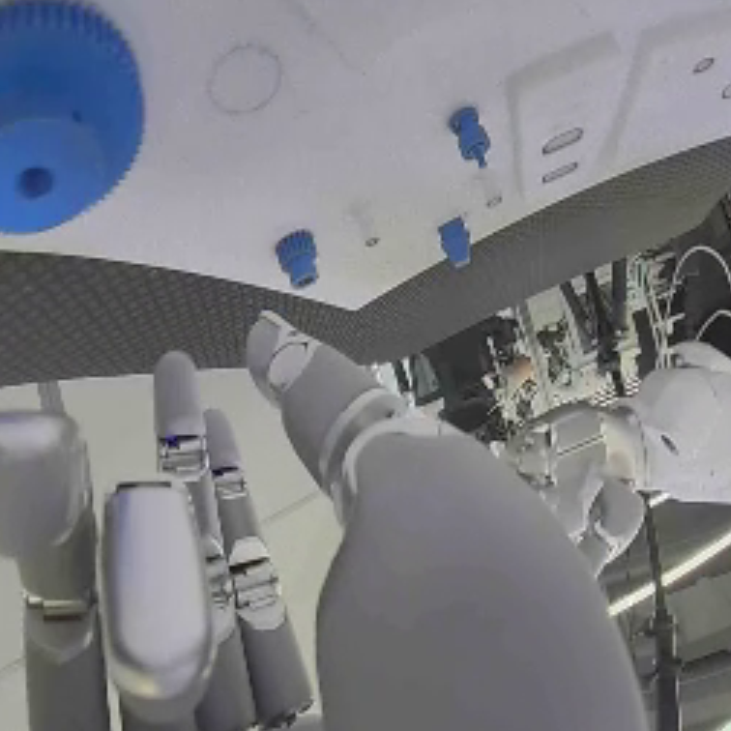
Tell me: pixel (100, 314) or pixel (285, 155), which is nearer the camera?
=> Pixel (285, 155), I think.
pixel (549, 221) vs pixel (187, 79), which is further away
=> Pixel (549, 221) is further away.
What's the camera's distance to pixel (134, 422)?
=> Estimated at 0.941 meters.
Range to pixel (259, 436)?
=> Close to 1.131 meters.
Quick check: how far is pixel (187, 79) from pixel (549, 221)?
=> That's roughly 0.339 meters.
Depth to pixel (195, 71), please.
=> Roughly 0.101 meters from the viewpoint.
